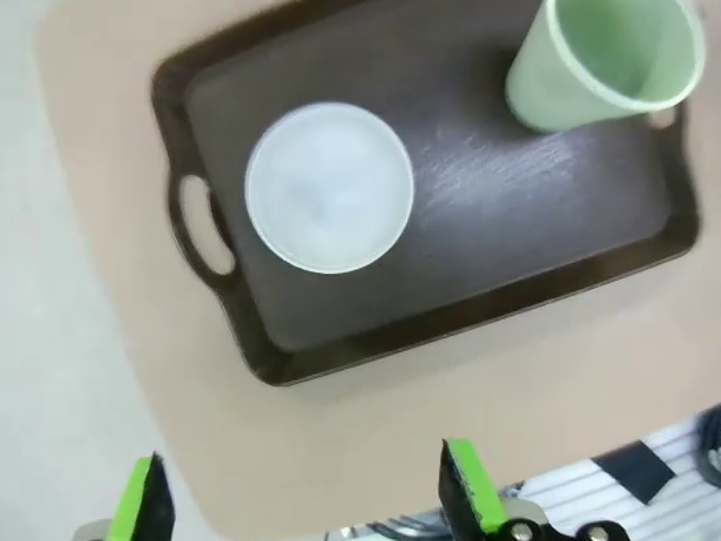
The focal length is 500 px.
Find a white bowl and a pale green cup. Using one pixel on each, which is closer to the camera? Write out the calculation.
White bowl: at (330, 179), depth ≈ 36.8 cm
Pale green cup: at (615, 41), depth ≈ 24.3 cm
Depths: 24.3 < 36.8
Answer: pale green cup
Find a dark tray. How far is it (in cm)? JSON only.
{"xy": [530, 219], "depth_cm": 36.3}
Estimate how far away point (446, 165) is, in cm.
36.4
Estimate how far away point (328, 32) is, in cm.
35.3
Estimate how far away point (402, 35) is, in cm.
34.6
